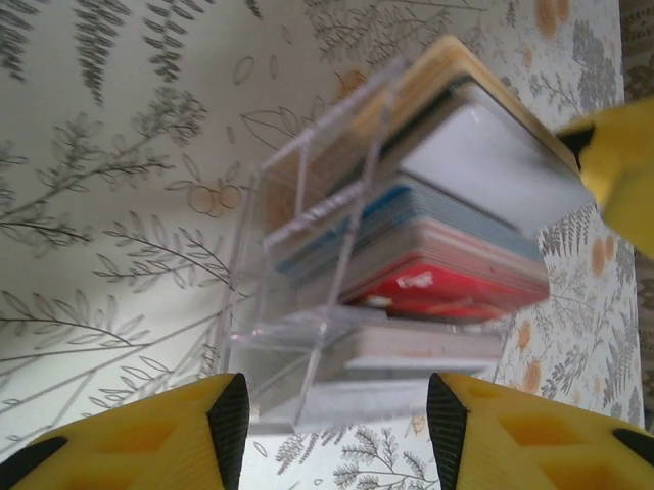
what's the forward distance to the cards near (450, 286) from the fingertips along the approach axis
Measure in inches.
Answer: About 1.3 inches along the axis.
lateral offset of the rack near (276, 306) from the gripper fingers? Measure in inches.
Answer: Probably 0.8 inches left.
Robot, how far forward along the gripper's pointing direction is the rack near (276, 306) from your fingertips? Measure in inches.
Answer: Close to 1.8 inches.
How far left/right must the TCP travel to sit in line with the cards near (450, 286)? Measure in inches.
Answer: 1.3 inches right to line up with the cards near (450, 286).
